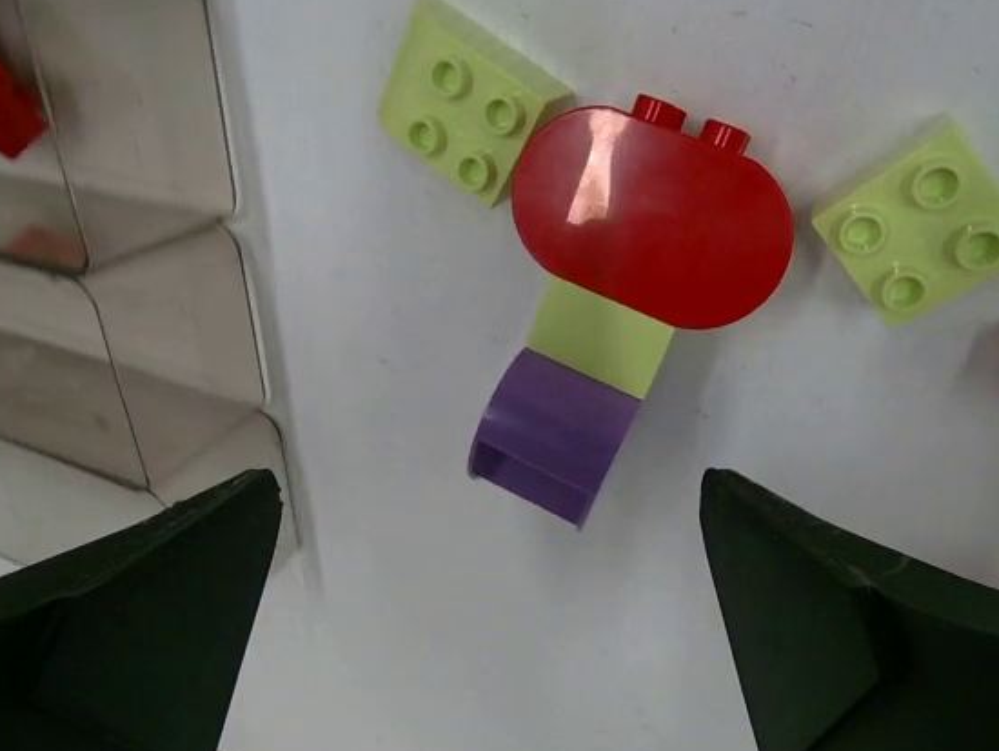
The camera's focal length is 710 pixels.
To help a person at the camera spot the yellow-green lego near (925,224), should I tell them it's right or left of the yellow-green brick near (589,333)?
right

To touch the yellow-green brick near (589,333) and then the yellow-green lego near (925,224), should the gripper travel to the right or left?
right

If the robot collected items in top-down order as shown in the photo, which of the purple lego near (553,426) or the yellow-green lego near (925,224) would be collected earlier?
the yellow-green lego

